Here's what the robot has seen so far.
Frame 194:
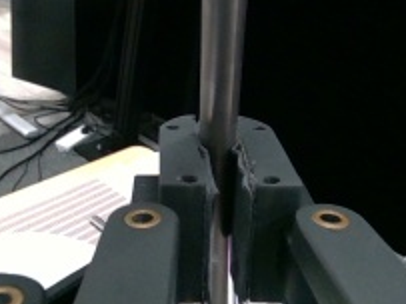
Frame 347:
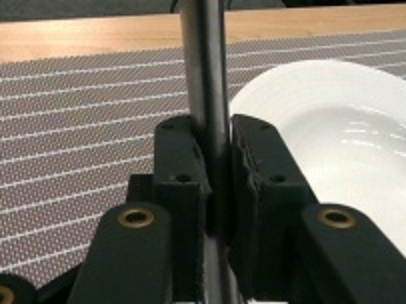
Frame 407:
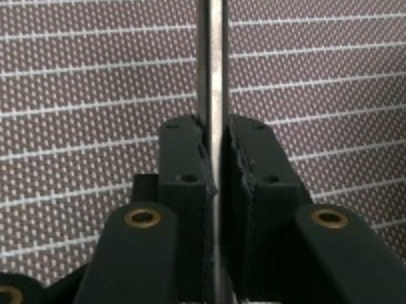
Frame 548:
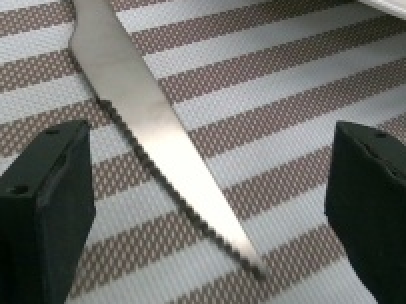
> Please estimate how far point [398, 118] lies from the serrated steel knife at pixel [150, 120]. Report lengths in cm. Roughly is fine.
9
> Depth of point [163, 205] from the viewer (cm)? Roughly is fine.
13
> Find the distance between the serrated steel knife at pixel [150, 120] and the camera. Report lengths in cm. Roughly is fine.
14
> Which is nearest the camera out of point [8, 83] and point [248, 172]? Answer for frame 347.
point [248, 172]
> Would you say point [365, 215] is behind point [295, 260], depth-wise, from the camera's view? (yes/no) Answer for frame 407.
Yes.
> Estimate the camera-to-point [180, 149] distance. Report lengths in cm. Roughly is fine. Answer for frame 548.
14
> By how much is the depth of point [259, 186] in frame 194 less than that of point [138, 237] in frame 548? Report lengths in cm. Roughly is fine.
4
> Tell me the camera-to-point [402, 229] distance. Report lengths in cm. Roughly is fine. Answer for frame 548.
8
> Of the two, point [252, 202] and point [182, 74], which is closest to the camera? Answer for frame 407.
point [252, 202]
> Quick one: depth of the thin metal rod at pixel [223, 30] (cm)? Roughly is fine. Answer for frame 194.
9
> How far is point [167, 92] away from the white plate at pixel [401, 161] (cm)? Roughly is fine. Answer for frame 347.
15
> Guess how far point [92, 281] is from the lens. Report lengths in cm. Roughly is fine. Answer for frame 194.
6
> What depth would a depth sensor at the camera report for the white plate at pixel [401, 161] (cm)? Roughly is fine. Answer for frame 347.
27
